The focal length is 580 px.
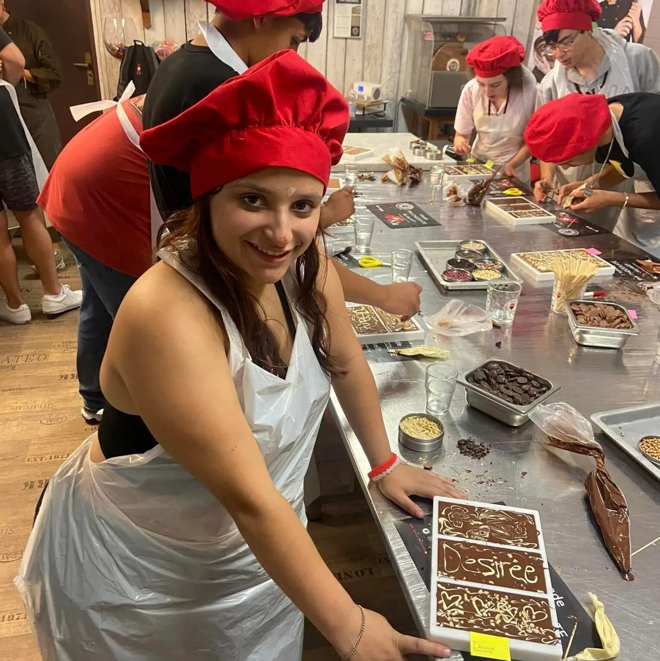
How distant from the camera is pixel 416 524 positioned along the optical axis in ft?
3.53

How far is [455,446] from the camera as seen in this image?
1.26 m

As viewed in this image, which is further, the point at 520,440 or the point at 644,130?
the point at 644,130

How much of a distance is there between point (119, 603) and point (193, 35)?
4819 mm

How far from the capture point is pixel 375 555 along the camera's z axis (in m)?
2.10

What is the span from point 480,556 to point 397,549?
0.14 meters

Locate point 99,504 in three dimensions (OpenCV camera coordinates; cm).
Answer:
(-44, 33, 111)

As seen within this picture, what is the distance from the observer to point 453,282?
1.96 metres

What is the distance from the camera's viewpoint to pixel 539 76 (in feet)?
17.2

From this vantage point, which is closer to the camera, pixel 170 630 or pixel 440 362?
pixel 170 630

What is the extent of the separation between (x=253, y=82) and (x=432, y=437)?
784 millimetres

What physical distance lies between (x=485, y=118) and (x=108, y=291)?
8.66ft

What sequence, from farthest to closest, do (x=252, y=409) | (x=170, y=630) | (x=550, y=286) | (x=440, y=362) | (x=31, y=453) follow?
(x=31, y=453)
(x=550, y=286)
(x=440, y=362)
(x=170, y=630)
(x=252, y=409)

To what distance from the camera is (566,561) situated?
1.00m

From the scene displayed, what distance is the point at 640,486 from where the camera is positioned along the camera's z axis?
1168 mm

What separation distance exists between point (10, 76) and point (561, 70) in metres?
2.94

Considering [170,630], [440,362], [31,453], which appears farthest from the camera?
[31,453]

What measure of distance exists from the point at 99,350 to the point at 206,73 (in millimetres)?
1408

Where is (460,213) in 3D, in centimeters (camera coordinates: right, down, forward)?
(62, -55, 275)

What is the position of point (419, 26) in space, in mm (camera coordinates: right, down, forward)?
(741, -2527, 4828)

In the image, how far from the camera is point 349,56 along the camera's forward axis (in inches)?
200

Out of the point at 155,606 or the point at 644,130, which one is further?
the point at 644,130

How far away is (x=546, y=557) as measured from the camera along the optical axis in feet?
3.25
